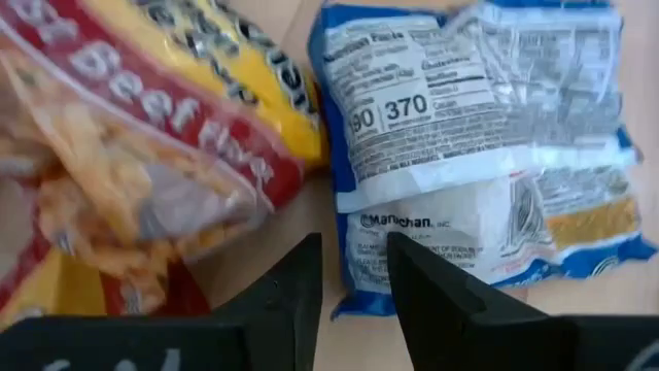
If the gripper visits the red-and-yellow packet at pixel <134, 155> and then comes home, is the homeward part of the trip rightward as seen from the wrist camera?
Yes
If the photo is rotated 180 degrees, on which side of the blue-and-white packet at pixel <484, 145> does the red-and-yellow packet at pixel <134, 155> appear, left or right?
Right
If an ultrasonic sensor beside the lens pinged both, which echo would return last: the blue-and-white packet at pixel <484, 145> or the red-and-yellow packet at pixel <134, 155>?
The blue-and-white packet
